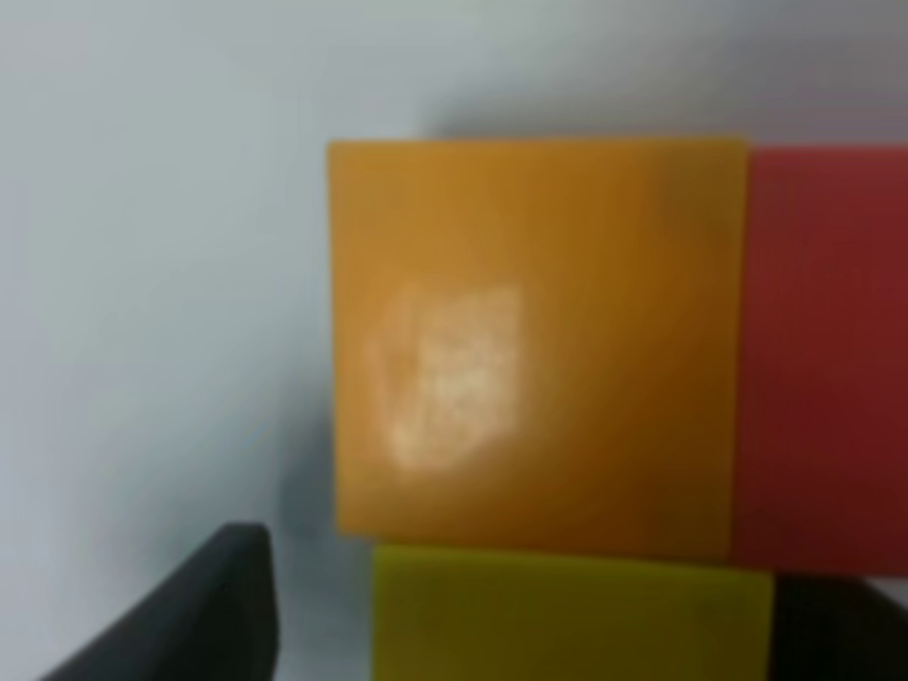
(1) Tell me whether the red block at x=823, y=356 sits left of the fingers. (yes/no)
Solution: No
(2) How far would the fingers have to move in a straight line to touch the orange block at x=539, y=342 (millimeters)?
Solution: That's about 42 millimeters.
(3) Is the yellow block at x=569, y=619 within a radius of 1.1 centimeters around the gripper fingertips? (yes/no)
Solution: No
